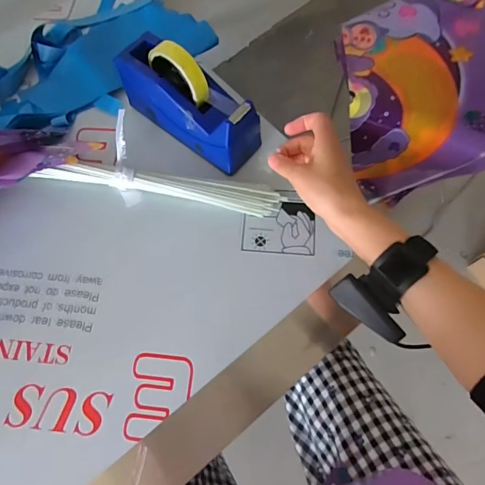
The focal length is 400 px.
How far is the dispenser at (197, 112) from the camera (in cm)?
51.7
